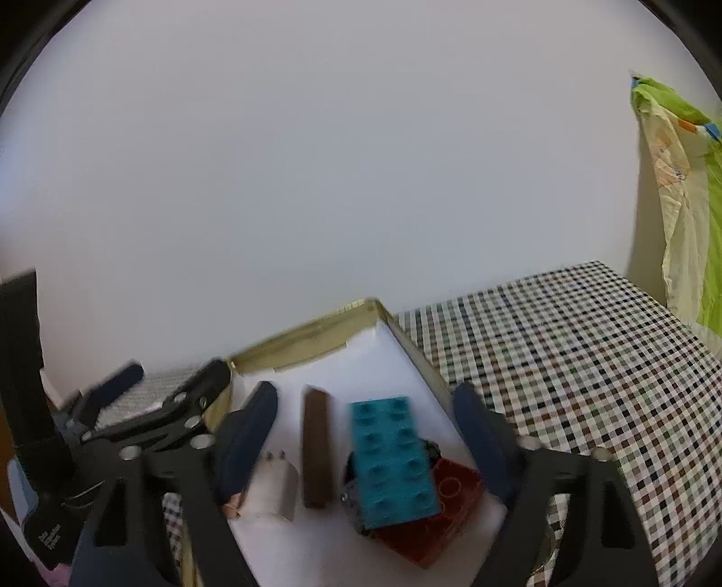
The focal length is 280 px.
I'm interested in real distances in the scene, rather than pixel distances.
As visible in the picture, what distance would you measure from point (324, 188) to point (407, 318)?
0.19m

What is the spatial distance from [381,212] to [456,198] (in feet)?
0.31

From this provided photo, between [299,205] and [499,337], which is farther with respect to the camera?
[299,205]

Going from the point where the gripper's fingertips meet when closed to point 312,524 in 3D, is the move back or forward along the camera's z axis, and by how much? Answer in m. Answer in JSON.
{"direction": "forward", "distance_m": 0.022}

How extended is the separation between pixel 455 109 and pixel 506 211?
14.1cm

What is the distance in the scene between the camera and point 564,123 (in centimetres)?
22.8

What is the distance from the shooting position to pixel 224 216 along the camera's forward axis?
0.33 m

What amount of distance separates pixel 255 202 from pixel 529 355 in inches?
13.93

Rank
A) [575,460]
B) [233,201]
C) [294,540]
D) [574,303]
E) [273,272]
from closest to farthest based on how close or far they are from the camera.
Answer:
1. [575,460]
2. [294,540]
3. [574,303]
4. [233,201]
5. [273,272]

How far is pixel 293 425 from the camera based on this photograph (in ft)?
0.81

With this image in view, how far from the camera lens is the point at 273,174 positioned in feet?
0.97

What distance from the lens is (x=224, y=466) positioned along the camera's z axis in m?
0.06

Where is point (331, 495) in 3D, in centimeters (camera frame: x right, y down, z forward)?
(-2.1, 13.2, 16.3)

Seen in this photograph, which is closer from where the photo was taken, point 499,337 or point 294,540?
point 294,540

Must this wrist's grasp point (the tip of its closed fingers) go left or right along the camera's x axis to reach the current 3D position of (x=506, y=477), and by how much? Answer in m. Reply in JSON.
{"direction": "right", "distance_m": 0.039}

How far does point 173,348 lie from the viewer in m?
0.45

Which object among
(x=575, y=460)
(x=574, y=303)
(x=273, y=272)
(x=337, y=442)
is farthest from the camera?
(x=273, y=272)

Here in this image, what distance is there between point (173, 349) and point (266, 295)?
263 mm

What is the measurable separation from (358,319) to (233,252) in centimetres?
19.6

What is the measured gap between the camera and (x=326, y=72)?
22.9 cm

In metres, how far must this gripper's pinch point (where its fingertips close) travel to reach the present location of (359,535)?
0.11

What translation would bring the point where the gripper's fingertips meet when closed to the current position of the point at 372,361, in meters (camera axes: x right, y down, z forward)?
(0.010, 0.021, 0.159)

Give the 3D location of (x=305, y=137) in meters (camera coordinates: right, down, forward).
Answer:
(-0.064, -0.193, 0.273)

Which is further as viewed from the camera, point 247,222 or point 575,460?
point 247,222

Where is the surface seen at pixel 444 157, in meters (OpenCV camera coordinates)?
(0.095, -0.171, 0.276)

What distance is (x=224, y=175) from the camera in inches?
11.65

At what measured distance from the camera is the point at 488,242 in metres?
0.32
